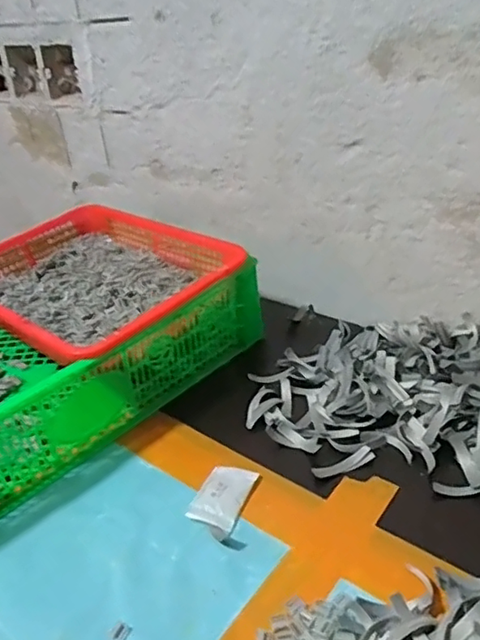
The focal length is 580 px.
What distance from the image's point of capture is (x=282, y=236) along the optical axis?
0.738 m

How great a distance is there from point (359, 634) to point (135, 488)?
0.704 ft

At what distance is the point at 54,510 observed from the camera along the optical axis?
18.46 inches

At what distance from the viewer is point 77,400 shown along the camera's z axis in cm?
51.0

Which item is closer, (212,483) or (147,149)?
(212,483)

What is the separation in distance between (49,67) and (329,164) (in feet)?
1.538

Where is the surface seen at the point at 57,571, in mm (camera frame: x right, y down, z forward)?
(-137, 189, 419)

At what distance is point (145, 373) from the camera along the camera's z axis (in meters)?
0.565

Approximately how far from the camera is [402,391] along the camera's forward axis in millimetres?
559

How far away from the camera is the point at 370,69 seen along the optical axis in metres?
0.563

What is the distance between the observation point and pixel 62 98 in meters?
0.884

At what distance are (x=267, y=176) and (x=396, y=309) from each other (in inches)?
8.40

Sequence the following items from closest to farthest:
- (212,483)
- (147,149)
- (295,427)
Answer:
(212,483) → (295,427) → (147,149)

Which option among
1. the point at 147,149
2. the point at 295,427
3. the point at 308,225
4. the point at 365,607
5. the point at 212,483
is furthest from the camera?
the point at 147,149

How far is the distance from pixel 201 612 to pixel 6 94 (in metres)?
0.904

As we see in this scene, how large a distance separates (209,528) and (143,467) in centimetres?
9.7

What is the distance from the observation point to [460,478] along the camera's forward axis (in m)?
0.476

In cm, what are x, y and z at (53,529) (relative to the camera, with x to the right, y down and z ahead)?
(-15.0, 16.8, 45.2)

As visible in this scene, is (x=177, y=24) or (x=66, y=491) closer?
(x=66, y=491)

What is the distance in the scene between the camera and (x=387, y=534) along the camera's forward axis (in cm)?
43.6

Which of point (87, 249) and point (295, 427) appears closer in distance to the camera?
point (295, 427)

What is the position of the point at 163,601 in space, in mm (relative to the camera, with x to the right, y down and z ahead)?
(-54, 197, 394)

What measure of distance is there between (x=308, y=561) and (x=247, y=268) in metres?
0.316
